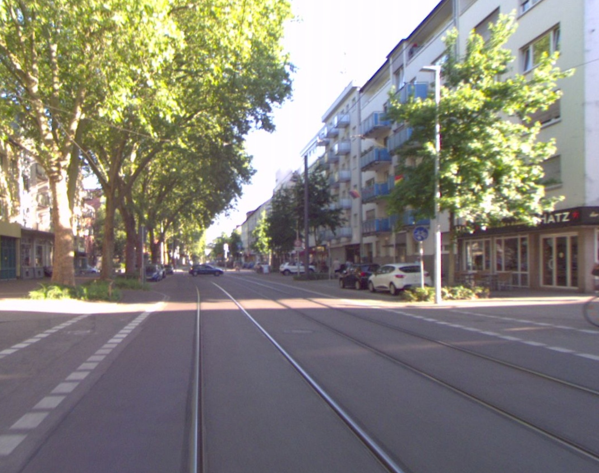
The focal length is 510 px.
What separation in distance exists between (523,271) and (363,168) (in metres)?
20.9

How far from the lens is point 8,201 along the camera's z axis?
40682 millimetres

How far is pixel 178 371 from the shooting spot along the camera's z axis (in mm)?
7634

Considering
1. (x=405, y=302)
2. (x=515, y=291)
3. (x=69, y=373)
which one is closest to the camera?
(x=69, y=373)

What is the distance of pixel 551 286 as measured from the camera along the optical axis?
25.0 metres

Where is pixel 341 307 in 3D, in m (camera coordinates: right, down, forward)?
(1.28, 2.51, 18.50)

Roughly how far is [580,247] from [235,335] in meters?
16.9

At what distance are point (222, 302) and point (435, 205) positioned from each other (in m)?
8.90

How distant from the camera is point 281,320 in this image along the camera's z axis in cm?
1424

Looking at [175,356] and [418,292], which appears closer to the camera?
[175,356]

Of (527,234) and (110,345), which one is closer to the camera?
(110,345)

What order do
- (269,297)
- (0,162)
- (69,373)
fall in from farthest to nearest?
(0,162) > (269,297) > (69,373)

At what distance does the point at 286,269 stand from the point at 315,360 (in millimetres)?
49400

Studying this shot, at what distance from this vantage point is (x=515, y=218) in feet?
71.1

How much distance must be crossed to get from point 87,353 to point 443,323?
902 centimetres

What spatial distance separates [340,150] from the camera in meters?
52.4

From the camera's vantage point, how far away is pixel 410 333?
12.0 metres

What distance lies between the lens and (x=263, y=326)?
1296 centimetres

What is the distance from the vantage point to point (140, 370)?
25.1ft

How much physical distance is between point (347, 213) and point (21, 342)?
45.3 m

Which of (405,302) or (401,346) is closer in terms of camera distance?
(401,346)

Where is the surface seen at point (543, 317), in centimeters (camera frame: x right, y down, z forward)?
(654, 233, 1597)

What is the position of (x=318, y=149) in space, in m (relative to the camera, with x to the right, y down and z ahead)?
(1.65, -10.92, 67.42)
